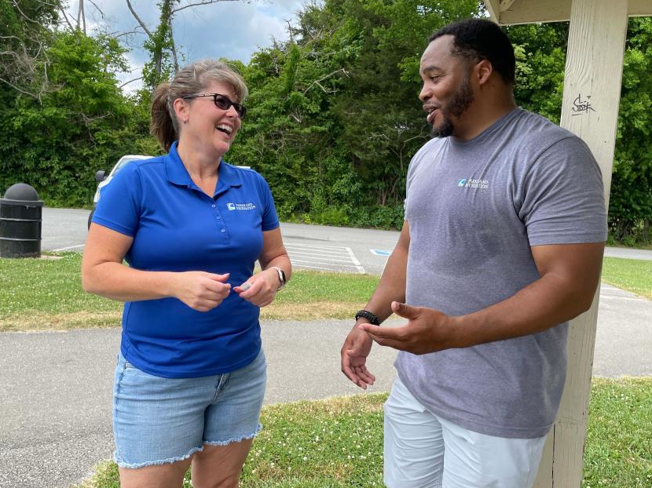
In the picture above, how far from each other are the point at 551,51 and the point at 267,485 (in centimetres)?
2398

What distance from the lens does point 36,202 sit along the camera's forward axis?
928 centimetres

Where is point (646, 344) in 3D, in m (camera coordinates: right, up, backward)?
(3.91, -1.23, -6.65)

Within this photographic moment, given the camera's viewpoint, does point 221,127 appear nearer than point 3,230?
Yes

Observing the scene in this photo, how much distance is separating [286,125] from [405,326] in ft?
76.6

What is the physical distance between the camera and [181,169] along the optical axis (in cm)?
198

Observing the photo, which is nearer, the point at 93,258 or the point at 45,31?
the point at 93,258

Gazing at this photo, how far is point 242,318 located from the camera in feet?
6.70

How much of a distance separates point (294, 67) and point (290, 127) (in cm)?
271

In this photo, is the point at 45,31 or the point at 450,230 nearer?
the point at 450,230

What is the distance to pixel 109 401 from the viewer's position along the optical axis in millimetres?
4219

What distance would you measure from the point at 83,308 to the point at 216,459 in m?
5.14

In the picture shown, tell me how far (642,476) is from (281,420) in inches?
92.1

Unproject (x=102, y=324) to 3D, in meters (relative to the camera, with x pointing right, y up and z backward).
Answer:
(-2.47, -0.89, -6.04)

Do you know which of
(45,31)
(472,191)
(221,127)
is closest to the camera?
(472,191)

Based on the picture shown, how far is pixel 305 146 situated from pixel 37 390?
20510 millimetres

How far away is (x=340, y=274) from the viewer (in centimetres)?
1017

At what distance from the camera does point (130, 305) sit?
196cm

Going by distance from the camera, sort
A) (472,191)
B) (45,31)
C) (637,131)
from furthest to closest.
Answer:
(45,31)
(637,131)
(472,191)

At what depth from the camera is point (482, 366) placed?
1.75 metres

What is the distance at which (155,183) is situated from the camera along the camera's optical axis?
1.89m

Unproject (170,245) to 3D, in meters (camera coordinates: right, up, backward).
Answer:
(-0.54, -0.01, -1.87)

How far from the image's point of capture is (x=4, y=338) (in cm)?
540
